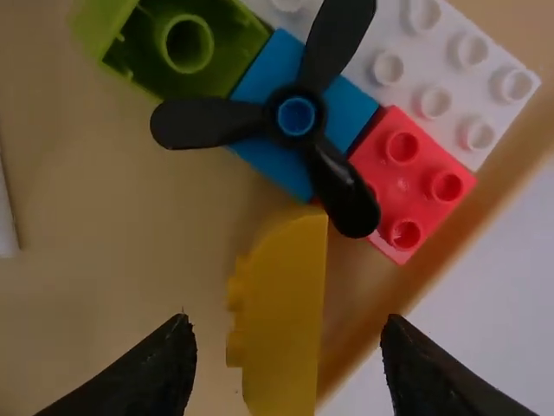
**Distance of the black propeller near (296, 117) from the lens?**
8.1 cm.

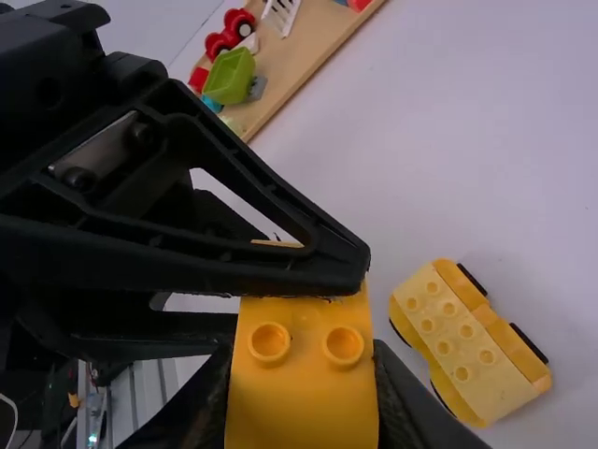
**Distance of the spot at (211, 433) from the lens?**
6.9 cm.

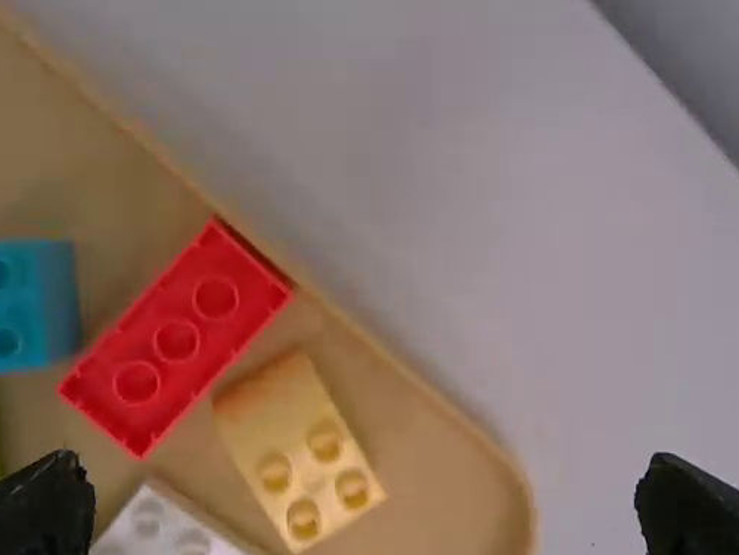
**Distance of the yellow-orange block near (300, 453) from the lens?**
17.2 cm.

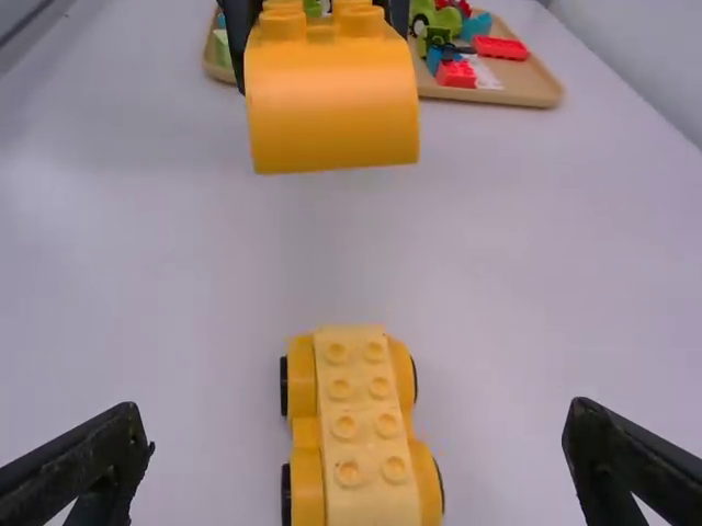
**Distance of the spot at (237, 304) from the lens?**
23.9 cm.

